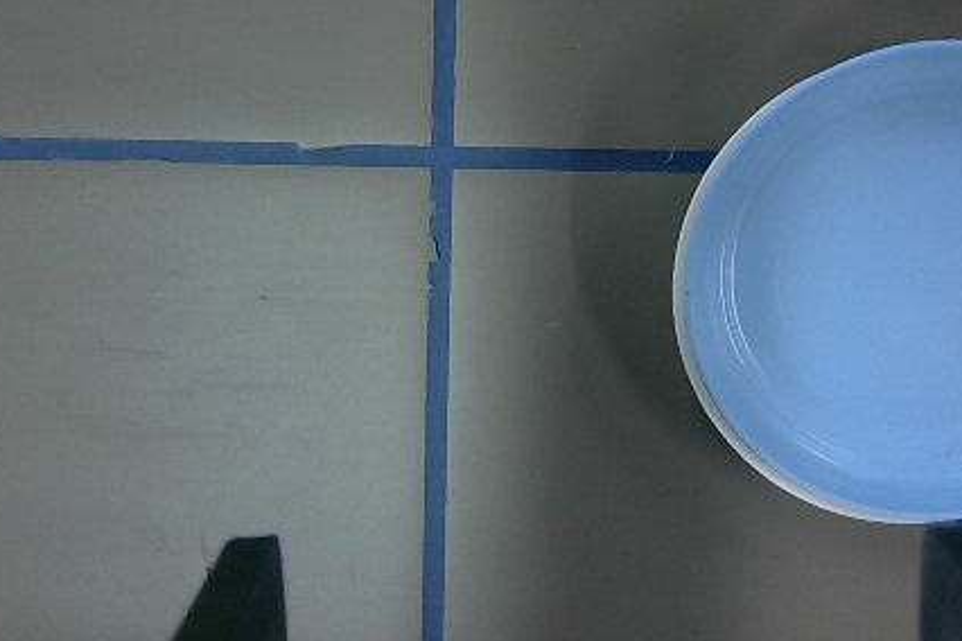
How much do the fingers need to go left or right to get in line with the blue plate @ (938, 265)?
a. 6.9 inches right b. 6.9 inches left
a. 6.9 inches right
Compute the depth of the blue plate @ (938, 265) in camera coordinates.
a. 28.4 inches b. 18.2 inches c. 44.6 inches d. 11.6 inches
b. 18.2 inches
